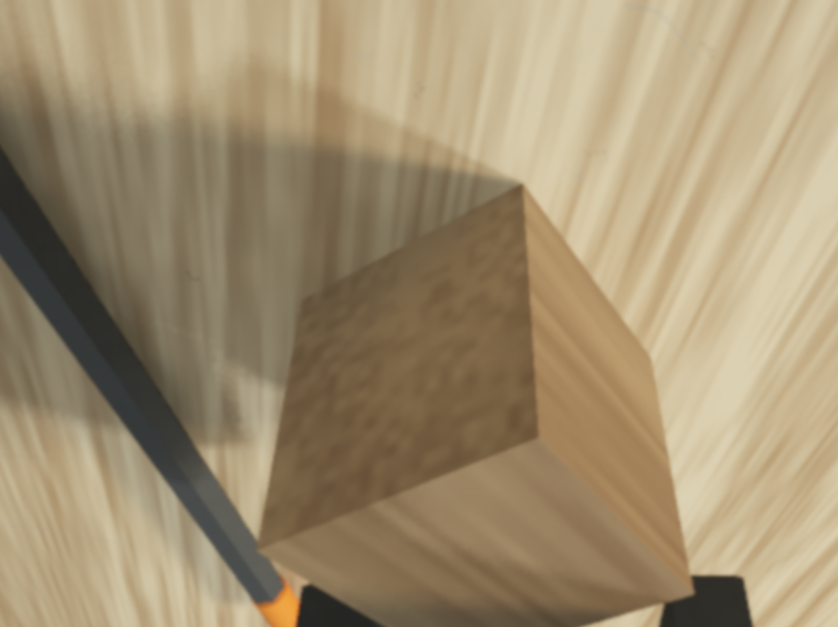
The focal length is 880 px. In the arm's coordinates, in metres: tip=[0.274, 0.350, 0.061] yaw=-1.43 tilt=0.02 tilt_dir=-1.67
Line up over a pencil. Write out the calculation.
Pencil: at (39, 260)
Spot straight below the gripper: (516, 440)
Offset right in the image ≈ -0.058 m
Offset up in the image ≈ 0.048 m
Image right, in the arm's axes = (cos(yaw), sin(yaw)) = (cos(-1.43), sin(-1.43)) = (0.140, -0.990)
Image up, in the arm's axes = (-sin(yaw), cos(yaw)) = (0.990, 0.140)
Move = offset right × image right + offset up × image up = -0.058 × (0.140, -0.990) + 0.048 × (0.990, 0.140) = (0.039, 0.064) m
Target = tip + move = (0.274, 0.350) + (0.039, 0.064) = (0.313, 0.414) m
Length of the move = √(0.039² + 0.064²) = 0.075 m
Lined up to begin with (within 0.02 m)? 0.075 ≥ 0.02, so no
